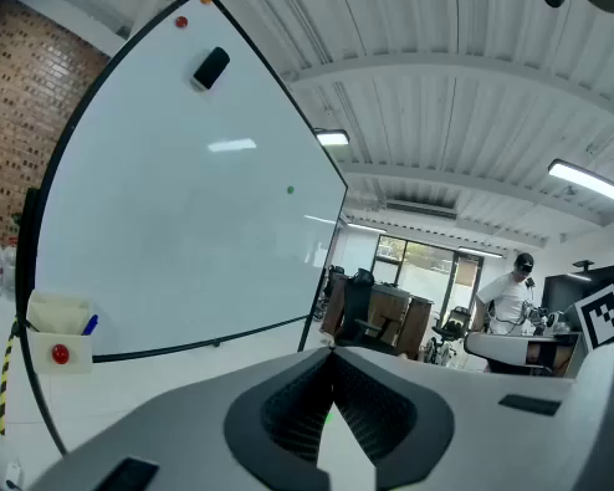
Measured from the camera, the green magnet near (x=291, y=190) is 0.77m away.
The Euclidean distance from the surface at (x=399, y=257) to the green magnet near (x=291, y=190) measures 4.53m.
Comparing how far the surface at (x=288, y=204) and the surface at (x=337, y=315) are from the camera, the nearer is the surface at (x=288, y=204).
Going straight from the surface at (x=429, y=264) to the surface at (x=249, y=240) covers 4.97m.
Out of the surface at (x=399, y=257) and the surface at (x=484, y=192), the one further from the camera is the surface at (x=399, y=257).
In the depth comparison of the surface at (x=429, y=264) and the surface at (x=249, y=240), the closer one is the surface at (x=249, y=240).
